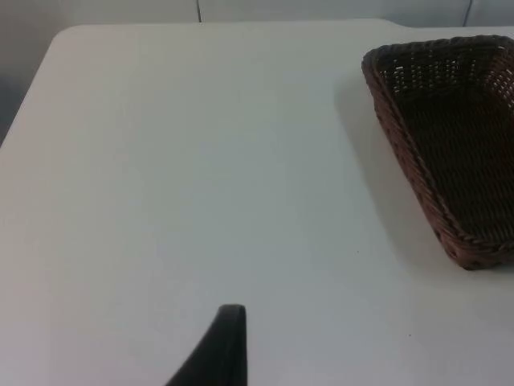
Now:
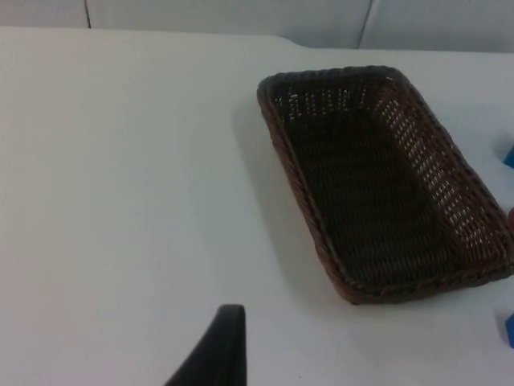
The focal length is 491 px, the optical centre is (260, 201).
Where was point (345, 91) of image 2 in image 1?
[454, 62]
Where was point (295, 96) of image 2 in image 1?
[401, 68]
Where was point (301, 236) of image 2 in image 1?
[408, 202]
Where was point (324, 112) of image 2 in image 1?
[430, 84]
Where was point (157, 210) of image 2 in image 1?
[265, 177]
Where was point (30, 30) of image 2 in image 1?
[150, 26]
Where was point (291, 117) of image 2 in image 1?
[396, 90]
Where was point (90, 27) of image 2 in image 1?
[200, 21]
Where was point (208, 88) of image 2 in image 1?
[311, 69]
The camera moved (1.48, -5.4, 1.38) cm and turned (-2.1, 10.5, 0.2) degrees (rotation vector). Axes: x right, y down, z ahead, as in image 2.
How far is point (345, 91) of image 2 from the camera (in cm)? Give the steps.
In image 1: (454, 62)
Lens distortion: small
Corrected for the turn = (454, 62) rotated by (2.1, -10.5, -0.2) degrees = (357, 50)
Parallax in y = 50 − 91 = -41 px
Pixels from centre = 50 − 201 = -151 px
Depth = (focal length × move down − pixels from centre × move ahead) / parallax = (491 × (-5.4) − (-151) × 1.38) / (-41) = (-2651.4 − (-208.38)) / (-41) = -2443.02 / (-41) = 59.6 cm
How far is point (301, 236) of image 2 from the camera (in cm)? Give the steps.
In image 1: (408, 202)
Lens distortion: small
Corrected for the turn = (408, 202) rotated by (2.1, -10.5, -0.2) degrees = (314, 184)
Parallax in y = 184 − 236 = -52 px
Pixels from centre = 184 − 201 = -17 px
Depth = (focal length × move down − pixels from centre × move ahead) / parallax = (491 × (-5.4) − (-17) × 1.38) / (-52) = (-2651.4 − (-23.46)) / (-52) = -2627.94 / (-52) = 50.5 cm
